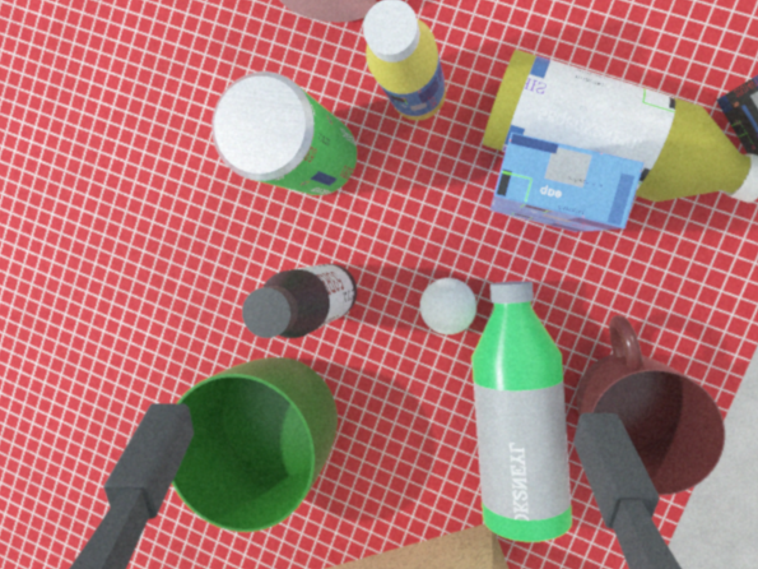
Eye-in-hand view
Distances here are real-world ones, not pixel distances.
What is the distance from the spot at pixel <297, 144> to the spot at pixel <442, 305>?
Approximately 0.155 m.

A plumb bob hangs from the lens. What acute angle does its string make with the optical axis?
Approximately 12°.

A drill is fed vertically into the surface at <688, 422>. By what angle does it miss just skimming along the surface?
Approximately 4°.

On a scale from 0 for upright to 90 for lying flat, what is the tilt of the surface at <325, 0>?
Approximately 0°.

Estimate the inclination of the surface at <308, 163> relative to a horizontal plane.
Approximately 90°.

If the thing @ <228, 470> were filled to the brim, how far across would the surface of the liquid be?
Approximately 0.110 m.

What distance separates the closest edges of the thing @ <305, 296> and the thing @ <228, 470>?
Approximately 0.038 m.

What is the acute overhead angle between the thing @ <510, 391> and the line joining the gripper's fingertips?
Approximately 84°.

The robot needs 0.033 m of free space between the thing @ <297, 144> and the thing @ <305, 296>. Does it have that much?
Yes.

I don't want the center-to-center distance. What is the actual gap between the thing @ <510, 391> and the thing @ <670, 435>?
Approximately 0.011 m.

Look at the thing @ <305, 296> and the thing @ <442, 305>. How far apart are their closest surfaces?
Approximately 0.055 m.

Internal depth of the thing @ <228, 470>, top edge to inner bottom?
Approximately 0.077 m.

